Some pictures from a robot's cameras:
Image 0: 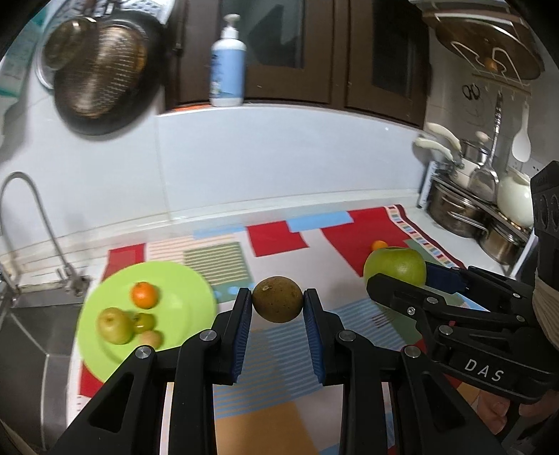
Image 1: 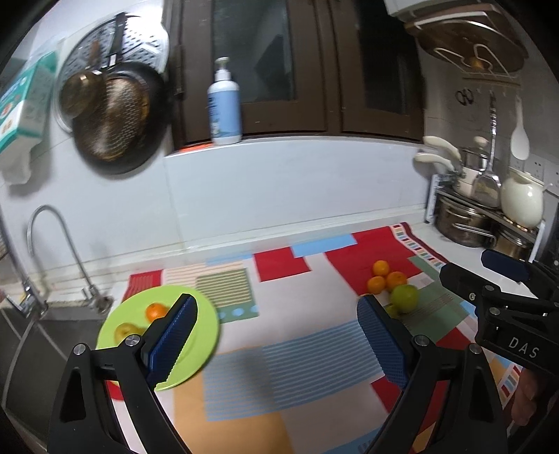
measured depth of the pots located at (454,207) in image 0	18.5 in
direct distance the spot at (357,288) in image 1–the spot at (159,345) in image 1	14.3 in
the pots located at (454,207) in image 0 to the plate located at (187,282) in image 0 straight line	26.4 in
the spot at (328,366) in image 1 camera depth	9.3 in
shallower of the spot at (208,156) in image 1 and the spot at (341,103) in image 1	The spot at (208,156) in image 1
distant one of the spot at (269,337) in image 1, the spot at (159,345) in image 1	The spot at (269,337) in image 1
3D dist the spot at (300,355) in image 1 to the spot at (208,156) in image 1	14.8 in
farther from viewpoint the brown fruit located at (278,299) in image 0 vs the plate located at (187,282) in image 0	The plate
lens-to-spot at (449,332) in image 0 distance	2.5 in
